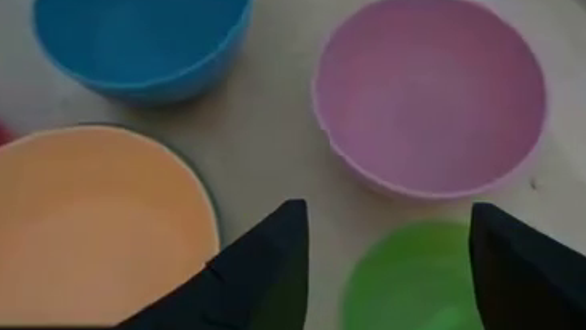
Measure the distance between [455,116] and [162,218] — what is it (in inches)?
8.70

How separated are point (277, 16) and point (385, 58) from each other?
0.369 feet

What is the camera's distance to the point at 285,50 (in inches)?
16.89

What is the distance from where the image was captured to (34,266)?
0.361 m

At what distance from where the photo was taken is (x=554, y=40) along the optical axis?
1.369 feet

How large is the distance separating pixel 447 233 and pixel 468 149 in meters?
0.060

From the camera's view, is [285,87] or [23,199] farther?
[285,87]

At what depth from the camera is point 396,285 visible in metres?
0.346

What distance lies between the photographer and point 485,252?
0.092 meters

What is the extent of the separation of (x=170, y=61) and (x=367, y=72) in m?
0.157

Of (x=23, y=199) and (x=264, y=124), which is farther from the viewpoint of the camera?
(x=264, y=124)

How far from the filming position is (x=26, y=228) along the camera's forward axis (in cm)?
36.1

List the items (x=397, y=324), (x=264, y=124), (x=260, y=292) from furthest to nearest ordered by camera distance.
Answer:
(x=264, y=124) > (x=397, y=324) > (x=260, y=292)

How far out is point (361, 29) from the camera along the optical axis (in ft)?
1.178

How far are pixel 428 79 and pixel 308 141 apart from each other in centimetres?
10.3

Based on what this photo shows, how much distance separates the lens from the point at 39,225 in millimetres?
365

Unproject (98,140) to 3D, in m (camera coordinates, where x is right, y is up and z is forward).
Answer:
(-0.121, 0.016, 0.334)

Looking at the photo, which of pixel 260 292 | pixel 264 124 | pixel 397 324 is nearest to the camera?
pixel 260 292

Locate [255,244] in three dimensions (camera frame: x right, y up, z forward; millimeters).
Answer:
(-6, -13, 87)

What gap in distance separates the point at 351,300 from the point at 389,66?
0.172m

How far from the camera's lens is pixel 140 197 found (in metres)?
0.364

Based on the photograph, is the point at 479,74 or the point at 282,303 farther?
the point at 479,74

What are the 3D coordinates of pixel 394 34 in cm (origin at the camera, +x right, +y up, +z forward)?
(7.4, 9.6, 37.3)
